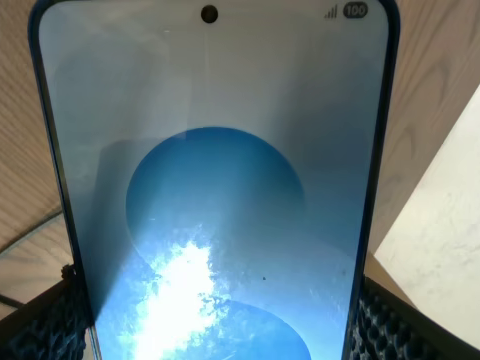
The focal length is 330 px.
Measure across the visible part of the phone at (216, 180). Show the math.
Physical size: about 7.6 cm
Edges: (58, 180), (376, 180)
Size in the image = 376 - 58 = 318 px
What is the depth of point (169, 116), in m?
0.072
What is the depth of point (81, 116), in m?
0.073
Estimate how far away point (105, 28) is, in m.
0.066
